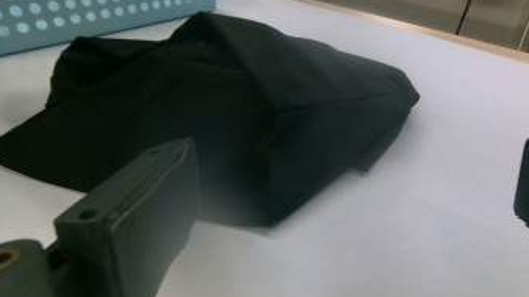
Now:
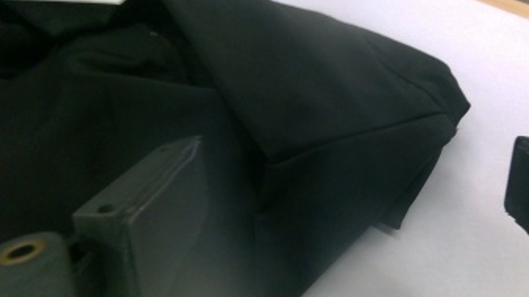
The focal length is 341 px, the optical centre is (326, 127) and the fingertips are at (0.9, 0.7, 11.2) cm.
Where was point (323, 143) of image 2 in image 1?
[313, 105]
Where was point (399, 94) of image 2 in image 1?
[363, 82]
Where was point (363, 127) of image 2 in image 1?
[339, 99]
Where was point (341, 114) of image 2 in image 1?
[325, 91]
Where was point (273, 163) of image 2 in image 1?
[280, 112]
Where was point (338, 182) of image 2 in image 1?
[322, 132]
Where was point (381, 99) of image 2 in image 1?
[352, 84]
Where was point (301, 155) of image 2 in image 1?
[298, 111]
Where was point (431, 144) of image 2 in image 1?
[387, 113]
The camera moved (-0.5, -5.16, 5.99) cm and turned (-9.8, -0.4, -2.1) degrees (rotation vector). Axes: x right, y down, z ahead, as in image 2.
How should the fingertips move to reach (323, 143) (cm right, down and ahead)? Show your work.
In image 1: (313, 105)
Lens distortion: small
Corrected for the turn = (313, 105) rotated by (9.8, 0.4, 2.1) degrees = (317, 45)
Parallax in y = 45 − 143 = -98 px
Pixels from centre = 45 − 127 = -82 px
Depth = (focal length × move down − pixels from centre × move ahead) / parallax = (341 × (-5.16) − (-82) × 5.99) / (-98) = (-1759.56 − (-491.18)) / (-98) = -1268.38 / (-98) = 12.9 cm
Right of the camera = (x − centre x) × depth / focal length = (323 − 326) × 12.9 / 341 = -0.1 cm
Down from the camera = (y − centre y) × depth / focal length = (143 − 127) × 12.9 / 341 = 0.6 cm
Offset = (right, down, depth) − fingertips = (-0.1, 0.6, 12.9) − (0.9, 0.7, 11.2) = (-1.0, -0.1, 1.7) cm
Between the fingers? no
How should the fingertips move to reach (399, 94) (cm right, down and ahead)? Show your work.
In image 1: (363, 82)
Lens distortion: small
Corrected for the turn = (363, 82) rotated by (9.8, 0.4, 2.1) degrees = (370, 22)
Parallax in y = 22 − 94 = -72 px
Pixels from centre = 22 − 127 = -105 px
Depth = (focal length × move down − pixels from centre × move ahead) / parallax = (341 × (-5.16) − (-105) × 5.99) / (-72) = (-1759.56 − (-628.95)) / (-72) = -1130.61 / (-72) = 15.7 cm
Right of the camera = (x − centre x) × depth / focal length = (399 − 326) × 15.7 / 341 = 3.4 cm
Down from the camera = (y − centre y) × depth / focal length = (94 − 127) × 15.7 / 341 = -1.5 cm
Offset = (right, down, depth) − fingertips = (3.4, -1.5, 15.7) − (0.9, 0.7, 11.2) = (2.5, -2.2, 4.5) cm
Between the fingers? no
